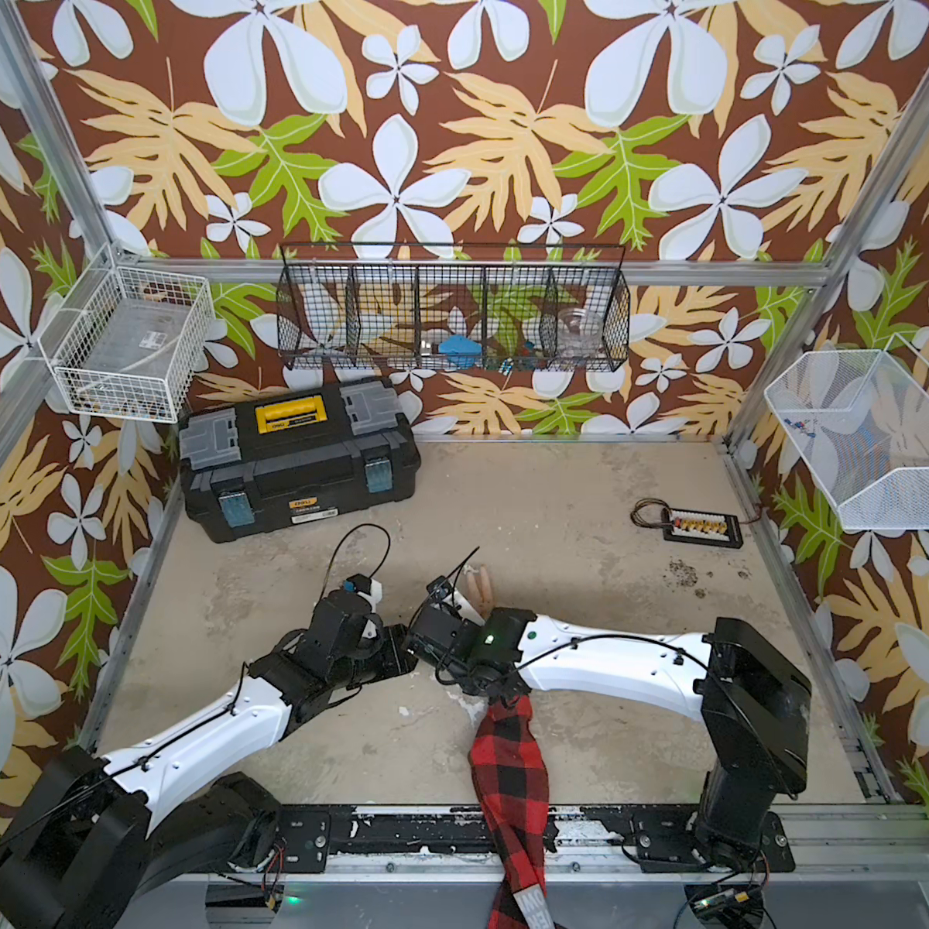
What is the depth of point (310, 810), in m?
0.795
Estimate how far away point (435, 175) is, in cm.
84.6
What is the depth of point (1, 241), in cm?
71.5
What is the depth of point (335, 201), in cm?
87.6
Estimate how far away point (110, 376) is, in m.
0.769
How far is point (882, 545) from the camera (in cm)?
85.2
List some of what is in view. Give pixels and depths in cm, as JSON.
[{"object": "black charging board yellow connectors", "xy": [688, 526], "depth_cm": 106.5}, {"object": "blue object in basket", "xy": [463, 353], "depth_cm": 95.4}, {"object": "black plastic toolbox", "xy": [298, 457], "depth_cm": 97.0}, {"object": "black wire basket back", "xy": [396, 304], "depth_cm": 100.3}, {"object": "red black wire loop", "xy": [666, 521], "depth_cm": 108.3}]
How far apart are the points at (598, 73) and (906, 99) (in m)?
0.435
